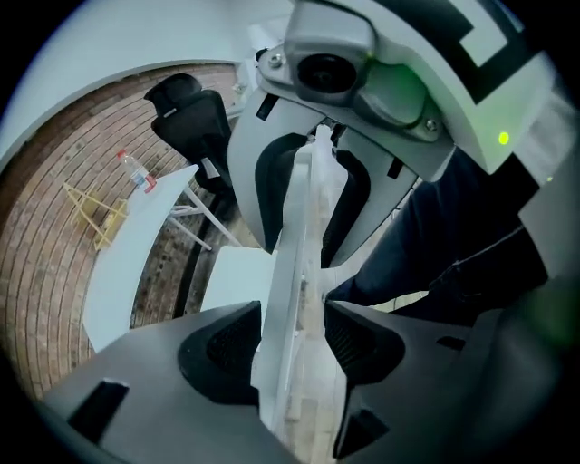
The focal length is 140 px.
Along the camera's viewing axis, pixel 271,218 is 11.6 centimeters out.
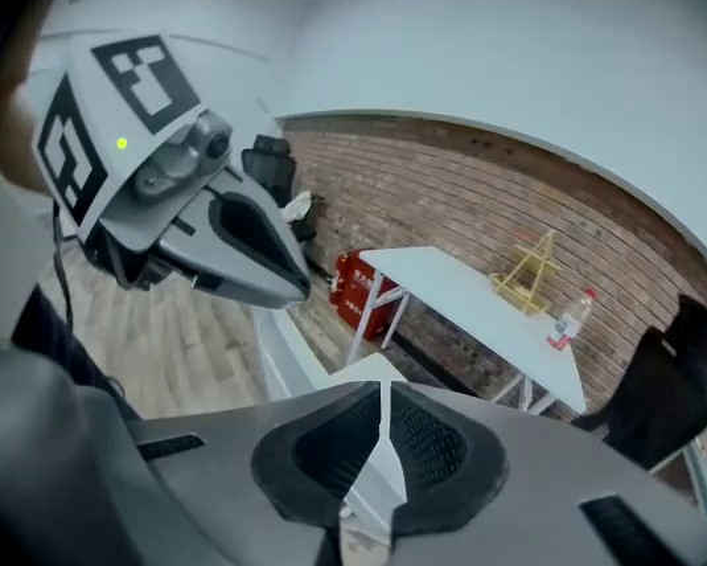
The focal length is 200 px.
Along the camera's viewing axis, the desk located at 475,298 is 59.9 centimeters out.
